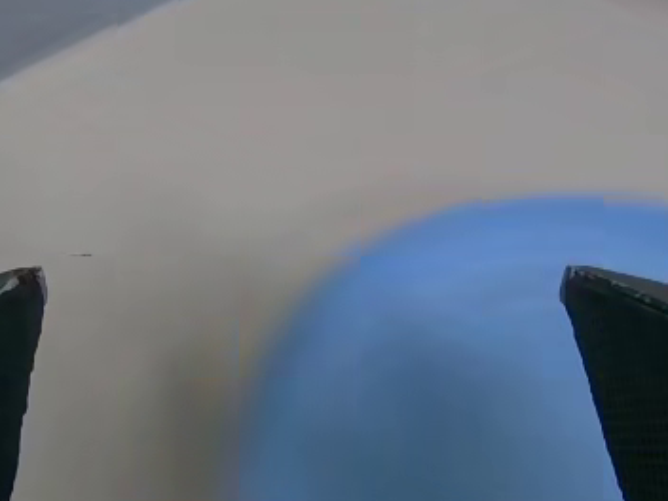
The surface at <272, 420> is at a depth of 17 centimetres.
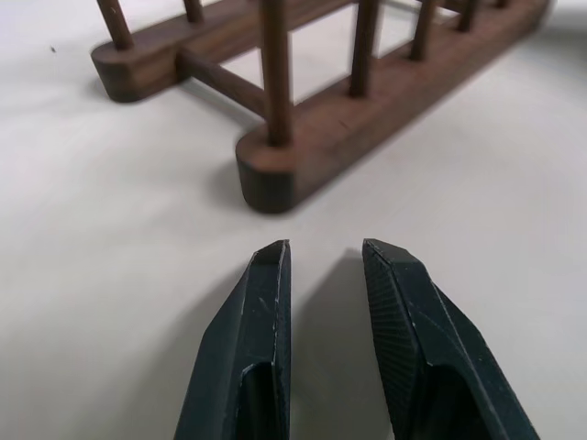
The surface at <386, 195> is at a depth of 13 centimetres.
